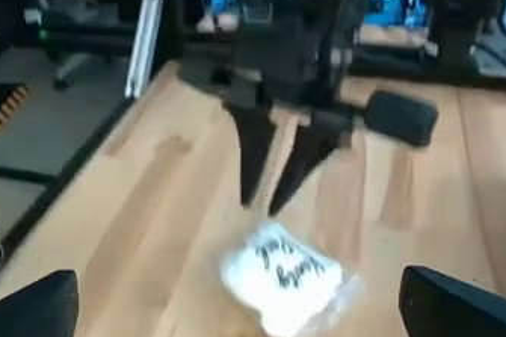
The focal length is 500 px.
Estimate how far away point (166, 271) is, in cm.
39.1
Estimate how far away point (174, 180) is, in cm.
48.0
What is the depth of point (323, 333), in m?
0.34
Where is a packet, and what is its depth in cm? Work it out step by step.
Location: (289, 283)
Edge pixels: (250, 234), (330, 327)
Apparent size = √((330 - 250)² + (327 - 234)²) = 123 px
Real size ≈ 8.8 cm
Distance = focal length × real size / apparent size = 500 × 8.8 / 123 = 35.8 cm
